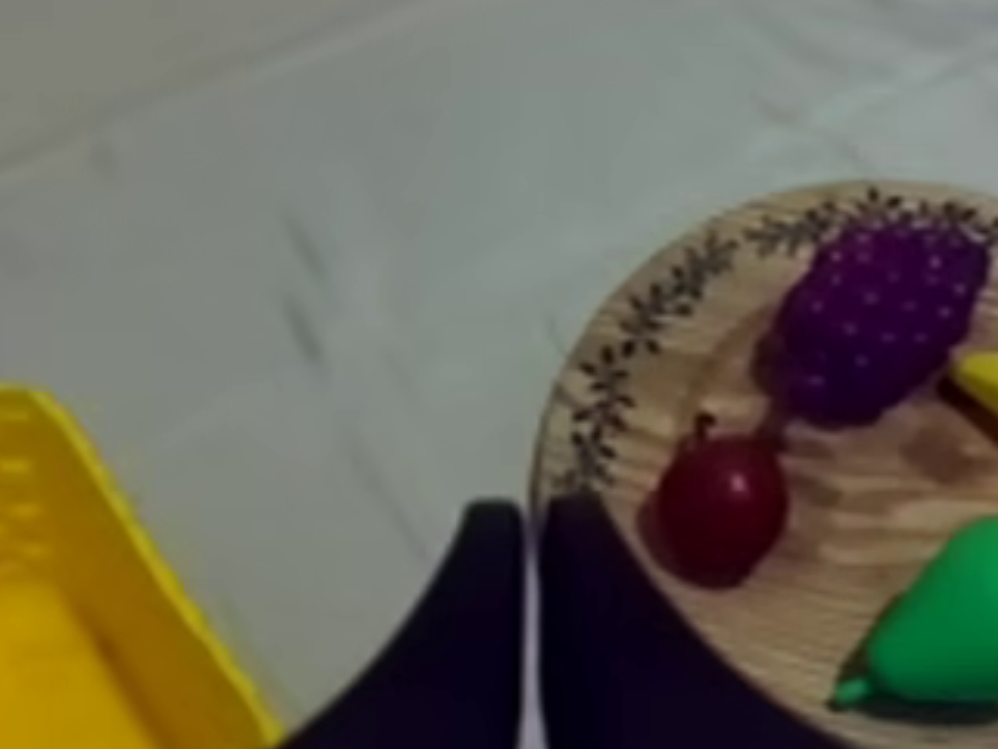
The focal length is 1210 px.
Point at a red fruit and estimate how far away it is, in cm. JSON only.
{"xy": [722, 495], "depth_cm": 43.1}
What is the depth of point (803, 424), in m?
0.497
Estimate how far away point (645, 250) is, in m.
0.566
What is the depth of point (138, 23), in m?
0.622
